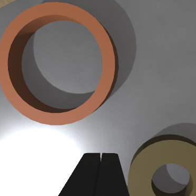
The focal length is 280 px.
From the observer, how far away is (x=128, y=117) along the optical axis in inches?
9.32

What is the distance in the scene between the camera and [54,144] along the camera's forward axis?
25.1 cm

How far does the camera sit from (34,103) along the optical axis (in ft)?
0.773

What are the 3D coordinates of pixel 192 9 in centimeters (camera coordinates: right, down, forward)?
(7.6, -7.1, 21.9)

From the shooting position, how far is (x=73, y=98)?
0.244 meters

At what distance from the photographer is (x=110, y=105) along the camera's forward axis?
238 mm

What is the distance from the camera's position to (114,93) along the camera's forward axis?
23.7 centimetres

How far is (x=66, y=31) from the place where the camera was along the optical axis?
0.240 meters

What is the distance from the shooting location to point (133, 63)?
0.232 metres

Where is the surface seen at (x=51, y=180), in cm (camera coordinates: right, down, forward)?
(-4.1, 7.3, 25.5)

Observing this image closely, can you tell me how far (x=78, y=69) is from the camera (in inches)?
9.48
